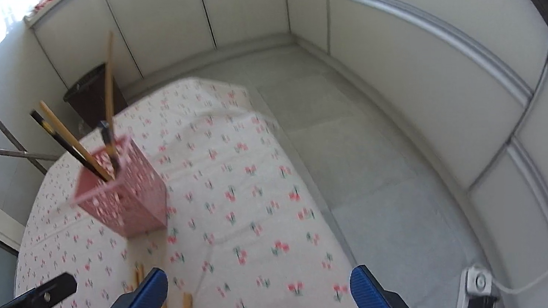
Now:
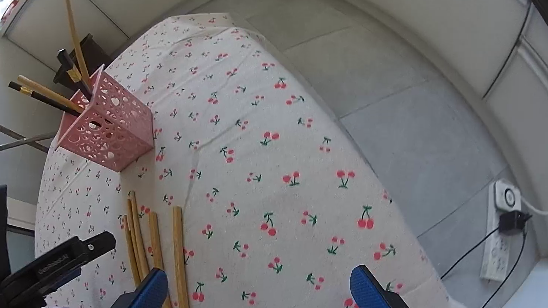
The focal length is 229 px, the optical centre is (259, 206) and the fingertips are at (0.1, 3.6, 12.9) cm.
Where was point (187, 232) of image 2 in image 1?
out of view
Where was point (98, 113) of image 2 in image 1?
[123, 189]
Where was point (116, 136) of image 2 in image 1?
[133, 210]
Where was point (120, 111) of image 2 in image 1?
[141, 186]
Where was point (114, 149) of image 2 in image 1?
[127, 219]
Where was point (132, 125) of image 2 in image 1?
[148, 201]
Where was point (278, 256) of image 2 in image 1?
out of view
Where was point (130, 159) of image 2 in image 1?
[140, 230]
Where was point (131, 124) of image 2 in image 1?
[147, 200]
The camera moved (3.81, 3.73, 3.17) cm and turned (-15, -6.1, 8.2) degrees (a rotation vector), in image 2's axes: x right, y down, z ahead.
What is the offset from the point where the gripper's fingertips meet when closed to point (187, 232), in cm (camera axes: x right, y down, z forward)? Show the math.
Match in image 1: out of view, so can't triangulate
Estimated depth ≈ 20.3 cm
Right of the camera ≈ -6.6 cm
Down from the camera ≈ 2.4 cm
Offset = (right, down, depth) - fingertips = (-6.6, 2.4, 20.3) - (0.1, 3.6, 12.9) = (-6.7, -1.2, 7.4) cm
Would the fingertips close on that exact spot? no
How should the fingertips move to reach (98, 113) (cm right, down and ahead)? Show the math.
Match in image 1: (123, 189)
Lens distortion: too large to triangulate
Estimated depth ≈ 16.0 cm
Right of the camera ≈ -14.9 cm
Down from the camera ≈ -8.7 cm
Offset = (right, down, depth) - fingertips = (-14.9, -8.7, 16.0) - (0.1, 3.6, 12.9) = (-15.0, -12.3, 3.1) cm
Would the fingertips close on that exact spot? no
